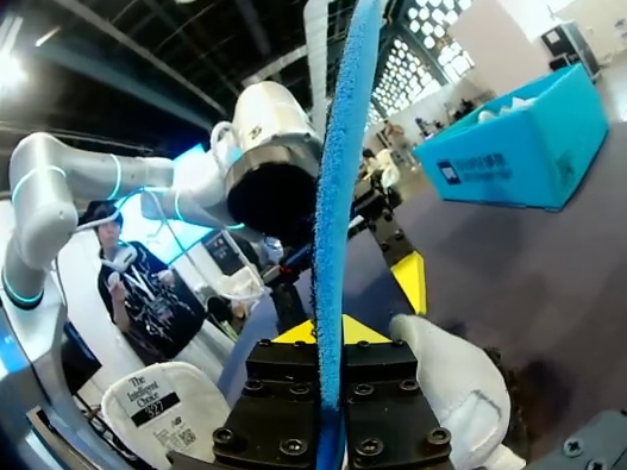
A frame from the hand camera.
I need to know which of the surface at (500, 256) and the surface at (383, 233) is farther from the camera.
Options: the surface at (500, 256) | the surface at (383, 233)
the surface at (500, 256)
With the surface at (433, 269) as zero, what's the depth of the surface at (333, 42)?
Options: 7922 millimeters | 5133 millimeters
5133 millimeters
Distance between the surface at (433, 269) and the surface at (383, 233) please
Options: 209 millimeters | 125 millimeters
209 millimeters
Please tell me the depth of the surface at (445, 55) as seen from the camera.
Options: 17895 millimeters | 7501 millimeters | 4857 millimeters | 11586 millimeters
4857 millimeters
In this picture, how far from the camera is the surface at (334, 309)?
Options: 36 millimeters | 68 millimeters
68 millimeters
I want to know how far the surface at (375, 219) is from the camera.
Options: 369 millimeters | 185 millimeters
185 millimeters
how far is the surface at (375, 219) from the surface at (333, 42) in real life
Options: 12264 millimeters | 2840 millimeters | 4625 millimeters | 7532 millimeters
7532 millimeters
